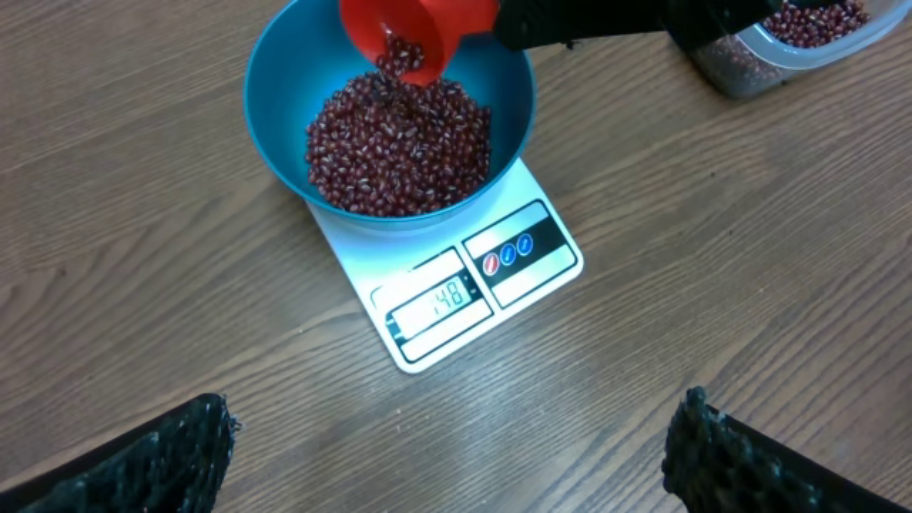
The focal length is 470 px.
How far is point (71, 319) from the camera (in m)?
0.316
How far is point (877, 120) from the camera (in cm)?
40.4
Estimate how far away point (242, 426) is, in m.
0.303
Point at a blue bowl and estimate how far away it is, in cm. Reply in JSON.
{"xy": [305, 59], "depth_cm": 30.4}
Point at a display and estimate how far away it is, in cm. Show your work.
Location: (432, 307)
Edge pixels: (399, 326), (465, 287)
Size in pixels = sqrt((465 - 399)**2 + (326 - 287)**2) = 77 px
Physical size ~ 5.2 cm
Depth = focal length * physical size / size in pixels = 470 * 5.2 / 77 = 31.7 cm
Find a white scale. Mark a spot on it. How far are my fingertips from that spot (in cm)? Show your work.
Where the fingertips would meet: at (453, 422), depth ~ 9.5 cm
White scale: at (448, 277), depth ~ 32.1 cm
Ahead = object depth - fingertip depth = 32.1 - 9.5 = 22.6 cm
Right of the fingertips ~ -0.6 cm
Down from the fingertips ~ -2.1 cm
Total distance = sqrt(ahead**2 + right**2 + down**2) = sqrt(22.6**2 + (-0.6)**2 + (-2.1)**2) = 22.7 cm
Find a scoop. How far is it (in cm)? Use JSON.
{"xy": [432, 22], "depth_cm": 23.0}
